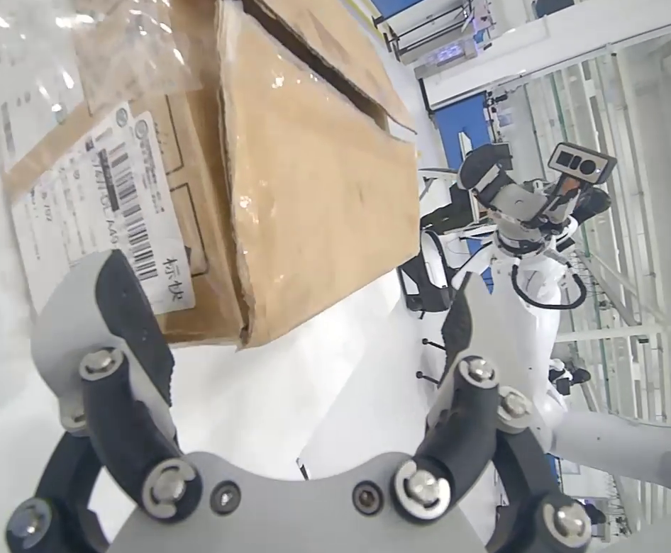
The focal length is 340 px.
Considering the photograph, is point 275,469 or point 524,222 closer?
point 275,469

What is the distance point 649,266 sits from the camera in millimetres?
6978

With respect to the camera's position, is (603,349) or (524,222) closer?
(524,222)

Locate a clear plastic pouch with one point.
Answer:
(84,48)

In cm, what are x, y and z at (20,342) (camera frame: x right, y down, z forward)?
(-18.5, 4.0, 17.7)

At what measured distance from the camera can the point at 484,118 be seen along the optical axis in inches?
232.70

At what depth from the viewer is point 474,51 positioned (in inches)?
207.34

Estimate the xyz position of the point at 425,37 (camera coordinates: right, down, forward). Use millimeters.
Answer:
(1198, -3154, 4379)

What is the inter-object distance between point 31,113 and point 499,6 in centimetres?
795.6

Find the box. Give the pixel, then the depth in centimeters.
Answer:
(291, 184), 15.1 centimeters

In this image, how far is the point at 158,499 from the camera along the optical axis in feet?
0.18

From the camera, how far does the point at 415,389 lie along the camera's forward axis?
286.0 cm

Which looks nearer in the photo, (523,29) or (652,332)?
(523,29)

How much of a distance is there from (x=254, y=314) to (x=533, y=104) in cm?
858.5

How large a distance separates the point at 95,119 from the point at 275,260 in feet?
0.34

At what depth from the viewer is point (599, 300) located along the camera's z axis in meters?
7.41

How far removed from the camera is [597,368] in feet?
23.42

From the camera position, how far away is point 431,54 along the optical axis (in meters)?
5.04

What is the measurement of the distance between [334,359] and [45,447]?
37.8 cm
